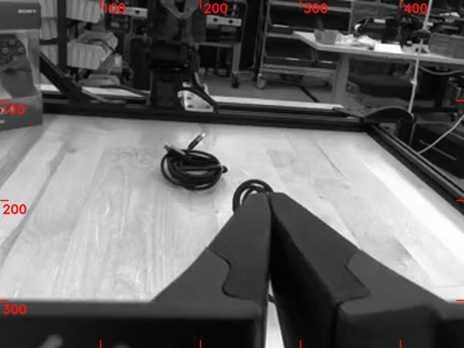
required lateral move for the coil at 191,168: Left
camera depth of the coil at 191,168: 53.0 centimetres
